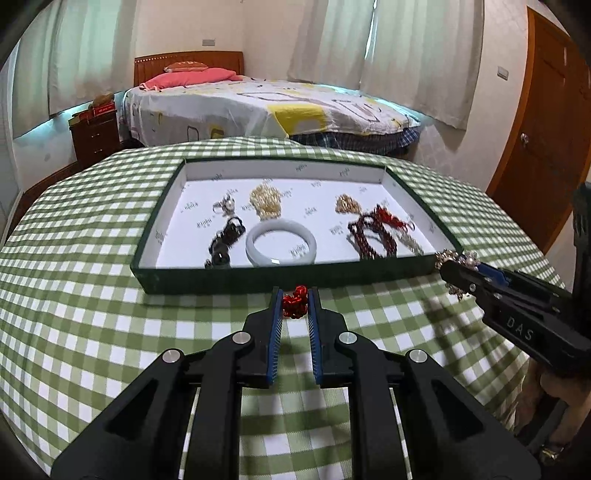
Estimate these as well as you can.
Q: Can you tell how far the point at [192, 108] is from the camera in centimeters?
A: ~69.6 centimetres
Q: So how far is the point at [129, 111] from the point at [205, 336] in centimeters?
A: ~205.1 centimetres
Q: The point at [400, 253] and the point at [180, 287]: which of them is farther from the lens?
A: The point at [400, 253]
